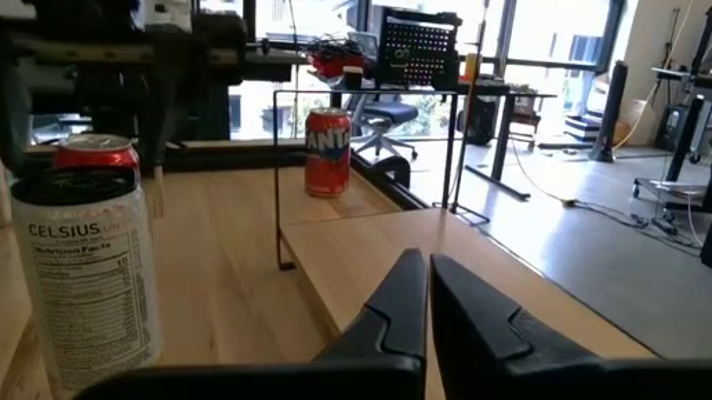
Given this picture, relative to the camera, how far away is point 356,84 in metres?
2.491

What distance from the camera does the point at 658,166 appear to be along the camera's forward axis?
4216 mm

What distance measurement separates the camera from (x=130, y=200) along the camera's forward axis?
246 mm

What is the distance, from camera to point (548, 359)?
0.056 metres

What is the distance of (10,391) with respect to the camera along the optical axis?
309mm

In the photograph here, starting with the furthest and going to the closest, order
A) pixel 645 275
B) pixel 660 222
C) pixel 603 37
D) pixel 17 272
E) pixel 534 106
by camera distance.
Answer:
pixel 603 37, pixel 534 106, pixel 660 222, pixel 645 275, pixel 17 272

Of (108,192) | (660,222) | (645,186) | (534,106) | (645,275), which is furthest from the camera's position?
(534,106)

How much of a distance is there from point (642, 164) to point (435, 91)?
2.947m

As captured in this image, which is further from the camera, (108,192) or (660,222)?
(660,222)

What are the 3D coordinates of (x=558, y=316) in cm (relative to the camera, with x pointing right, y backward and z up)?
(15.6, -33.3, -9.0)

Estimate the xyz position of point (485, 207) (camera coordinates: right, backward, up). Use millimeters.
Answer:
(891, -3014, -52)

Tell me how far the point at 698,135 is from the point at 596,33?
61.36 inches

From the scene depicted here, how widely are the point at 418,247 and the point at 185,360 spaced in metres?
0.220

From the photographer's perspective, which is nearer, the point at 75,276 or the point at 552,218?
the point at 75,276

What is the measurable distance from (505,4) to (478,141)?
1454 mm

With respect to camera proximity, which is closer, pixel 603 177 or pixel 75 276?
pixel 75 276

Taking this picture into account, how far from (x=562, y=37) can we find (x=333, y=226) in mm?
5043

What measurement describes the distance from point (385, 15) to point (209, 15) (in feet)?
7.150

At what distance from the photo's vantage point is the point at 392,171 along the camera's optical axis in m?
0.747

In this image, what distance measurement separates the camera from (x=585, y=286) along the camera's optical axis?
2094 mm

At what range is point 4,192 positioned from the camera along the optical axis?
1.676 ft

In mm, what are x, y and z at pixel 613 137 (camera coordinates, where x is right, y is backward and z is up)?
(2617, -4314, 638)

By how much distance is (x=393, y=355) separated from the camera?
0.194ft
